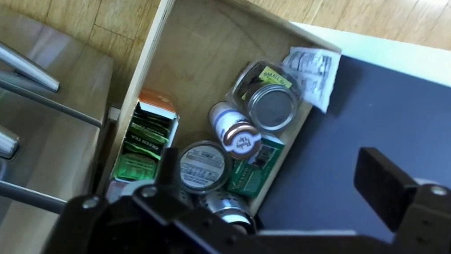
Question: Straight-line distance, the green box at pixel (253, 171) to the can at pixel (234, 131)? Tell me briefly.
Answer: Estimated: 0.141 meters.

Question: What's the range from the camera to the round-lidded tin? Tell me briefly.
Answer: Roughly 0.659 meters.

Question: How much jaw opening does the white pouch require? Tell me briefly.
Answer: Around 0.098 meters, I'd say.

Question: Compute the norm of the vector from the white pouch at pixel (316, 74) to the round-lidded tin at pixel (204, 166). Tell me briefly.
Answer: roughly 0.280 meters

